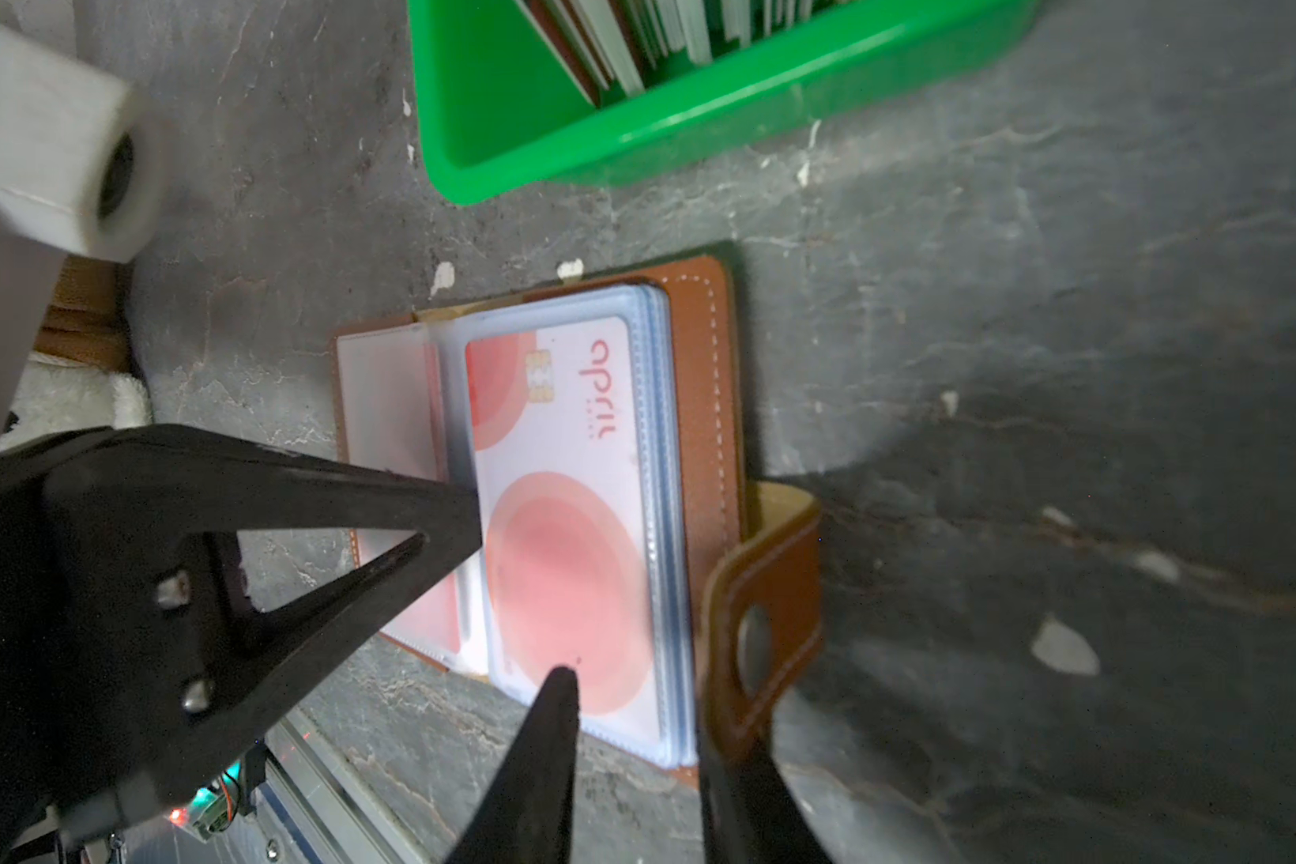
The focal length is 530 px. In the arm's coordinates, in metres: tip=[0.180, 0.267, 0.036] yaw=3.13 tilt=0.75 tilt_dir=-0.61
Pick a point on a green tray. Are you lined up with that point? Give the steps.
Green tray: at (510, 127)
Where the gripper would land if lowered straight down: (681, 653)
Offset right in the image: about -0.023 m
Offset up in the image: about 0.095 m
Image right, in the arm's axes = (cos(yaw), sin(yaw)) = (cos(3.13), sin(3.13)) = (-1.000, 0.012)
Image up, in the arm's axes = (-sin(yaw), cos(yaw)) = (-0.012, -1.000)
Move = offset right * image right + offset up * image up = -0.023 * (-1.000, 0.012) + 0.095 * (-0.012, -1.000) = (0.022, -0.095) m
New position = tip + move = (0.180, 0.267) + (0.022, -0.095) = (0.202, 0.172) m
Distance to move = sqrt(0.022^2 + (-0.095)^2) = 0.098 m
Lined up (within 0.02 m)? 0.098 >= 0.02, so no
